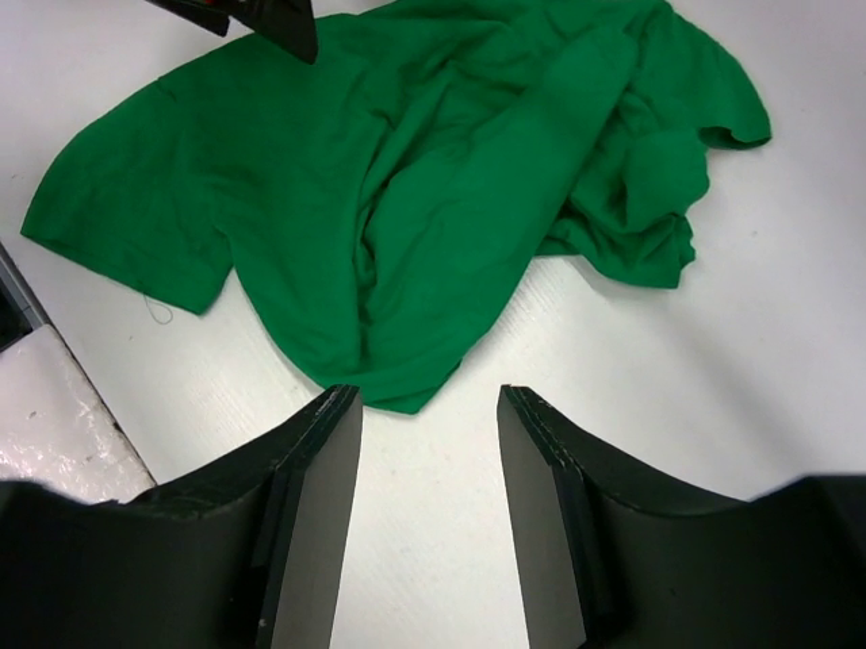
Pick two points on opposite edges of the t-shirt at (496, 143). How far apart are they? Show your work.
Real size ≈ 47.9 cm
Edges: (166, 302), (712, 39)
Size in the image = √((712 − 166)² + (302 − 39)²) = 606 px
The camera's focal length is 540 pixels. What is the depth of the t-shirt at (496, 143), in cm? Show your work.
Depth = focal length × real size ÷ size in the image = 540 × 47.9 ÷ 606 = 42.7 cm
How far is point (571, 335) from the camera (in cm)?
40.5
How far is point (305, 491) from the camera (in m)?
0.09
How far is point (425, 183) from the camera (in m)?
0.39
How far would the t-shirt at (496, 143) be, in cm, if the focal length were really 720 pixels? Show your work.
Depth = focal length × real size ÷ size in the image = 720 × 47.9 ÷ 606 = 56.9 cm
